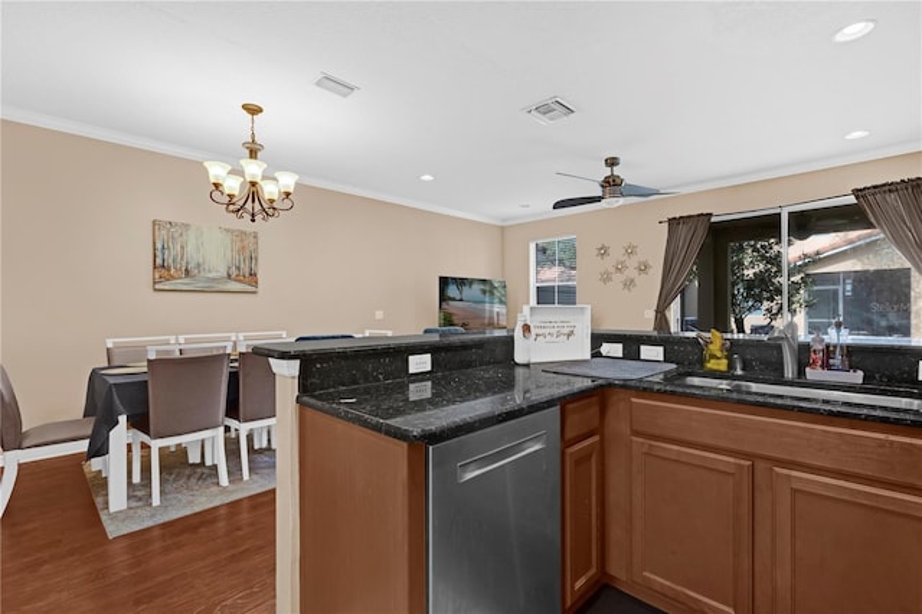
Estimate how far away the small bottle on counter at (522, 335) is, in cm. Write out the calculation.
Edges: (523, 312), (522, 364)
True size: about 27.2 cm
Size in the image = sqrt((523 - 522)^2 + (364 - 312)^2) = 52 px
Focal length: about 420 px
Distance = focal length * true size / size in the image = 420 * 27.2 / 52 = 219.7 cm
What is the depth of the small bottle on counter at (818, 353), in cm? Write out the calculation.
Edges: (819, 333), (816, 369)
True size: about 15.3 cm
Size in the image = sqrt((819 - 816)^2 + (369 - 333)^2) = 36 px
Distance = focal length * true size / size in the image = 420 * 15.3 / 36 = 178.5 cm
